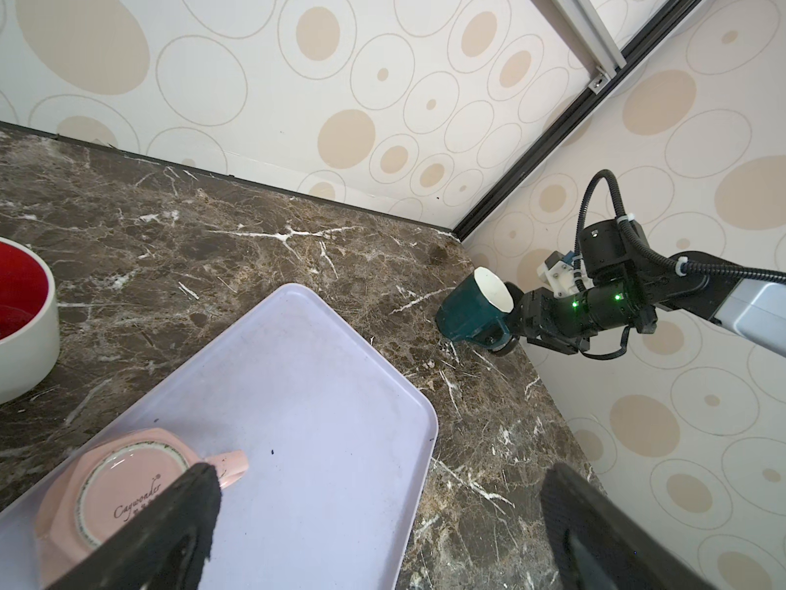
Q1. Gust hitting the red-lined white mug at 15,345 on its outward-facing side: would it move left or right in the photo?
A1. Right

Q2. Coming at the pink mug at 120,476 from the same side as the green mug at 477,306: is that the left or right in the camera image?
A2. Right

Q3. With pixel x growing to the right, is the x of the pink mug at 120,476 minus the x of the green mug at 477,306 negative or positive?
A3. Negative

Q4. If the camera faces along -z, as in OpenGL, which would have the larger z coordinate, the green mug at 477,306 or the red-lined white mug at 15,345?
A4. The red-lined white mug

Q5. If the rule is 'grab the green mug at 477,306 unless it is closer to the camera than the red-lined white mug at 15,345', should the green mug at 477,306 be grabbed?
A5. Yes

